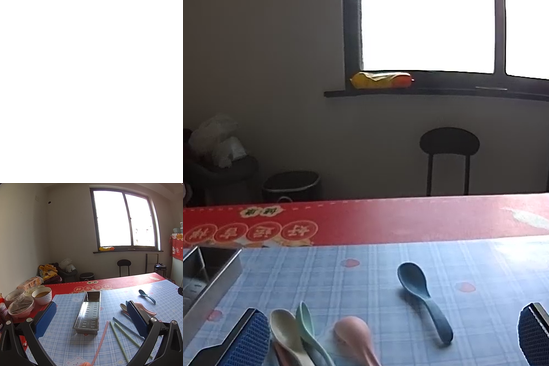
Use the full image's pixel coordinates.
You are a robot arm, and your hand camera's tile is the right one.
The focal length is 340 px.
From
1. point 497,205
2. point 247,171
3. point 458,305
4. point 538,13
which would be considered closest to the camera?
point 458,305

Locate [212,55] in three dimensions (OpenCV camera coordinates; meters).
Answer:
(-0.684, -0.577, 1.333)

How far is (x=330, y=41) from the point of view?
1332mm

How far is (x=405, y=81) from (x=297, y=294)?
43.19 inches

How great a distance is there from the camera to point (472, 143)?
133.5 centimetres

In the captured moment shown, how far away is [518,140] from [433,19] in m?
0.680

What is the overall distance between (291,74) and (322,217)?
0.890 m

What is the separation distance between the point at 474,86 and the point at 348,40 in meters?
0.585

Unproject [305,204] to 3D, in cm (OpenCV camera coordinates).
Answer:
(-13.6, 4.6, 76.2)

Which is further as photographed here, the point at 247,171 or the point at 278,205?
the point at 247,171

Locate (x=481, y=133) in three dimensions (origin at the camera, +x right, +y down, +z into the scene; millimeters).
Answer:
(503, -225, 1433)

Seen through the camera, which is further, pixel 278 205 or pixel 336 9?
pixel 336 9

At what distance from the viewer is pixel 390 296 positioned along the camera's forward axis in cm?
43.9

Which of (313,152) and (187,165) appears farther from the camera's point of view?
(313,152)

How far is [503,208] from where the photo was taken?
68.7 cm

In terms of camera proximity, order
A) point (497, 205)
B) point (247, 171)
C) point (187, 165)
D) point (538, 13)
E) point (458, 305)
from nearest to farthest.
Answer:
point (458, 305)
point (497, 205)
point (187, 165)
point (247, 171)
point (538, 13)

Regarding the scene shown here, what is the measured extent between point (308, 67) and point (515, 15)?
100.4 centimetres

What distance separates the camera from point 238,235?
24.93 inches

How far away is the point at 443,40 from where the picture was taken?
57.28 inches

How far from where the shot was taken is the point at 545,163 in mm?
1469

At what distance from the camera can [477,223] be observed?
632 mm

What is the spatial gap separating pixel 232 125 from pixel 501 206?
1.025m

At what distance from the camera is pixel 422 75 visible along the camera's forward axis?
1.482 meters
